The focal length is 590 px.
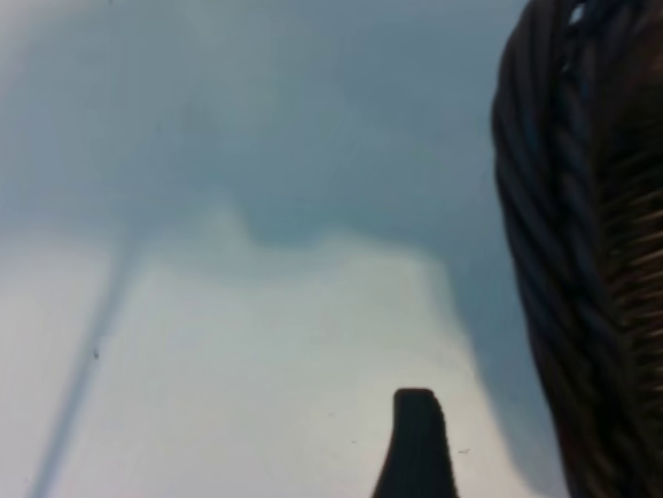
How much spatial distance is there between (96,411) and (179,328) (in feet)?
0.086

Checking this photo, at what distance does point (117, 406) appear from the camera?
0.132 m

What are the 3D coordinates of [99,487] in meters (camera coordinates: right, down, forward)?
(-0.052, 0.053, 0.134)

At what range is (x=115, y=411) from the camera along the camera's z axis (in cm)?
13.2

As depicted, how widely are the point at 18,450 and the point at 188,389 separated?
4.1cm

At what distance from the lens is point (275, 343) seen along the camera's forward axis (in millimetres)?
129

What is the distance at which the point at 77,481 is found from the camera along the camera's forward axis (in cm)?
13.4

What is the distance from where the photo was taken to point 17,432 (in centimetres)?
13.4

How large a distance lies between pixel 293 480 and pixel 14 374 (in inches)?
2.59

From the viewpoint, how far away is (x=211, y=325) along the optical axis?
130mm

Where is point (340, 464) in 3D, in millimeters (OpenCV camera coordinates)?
(2, 46, 130)

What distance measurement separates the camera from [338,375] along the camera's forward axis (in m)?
0.129

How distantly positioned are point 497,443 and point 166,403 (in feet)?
0.236

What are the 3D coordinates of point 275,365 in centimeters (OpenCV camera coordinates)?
(-1.2, 2.5, 13.0)

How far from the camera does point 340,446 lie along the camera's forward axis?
0.427 feet

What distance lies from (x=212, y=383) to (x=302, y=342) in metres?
0.022

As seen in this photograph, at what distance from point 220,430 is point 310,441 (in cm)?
2.0

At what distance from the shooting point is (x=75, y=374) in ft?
0.433
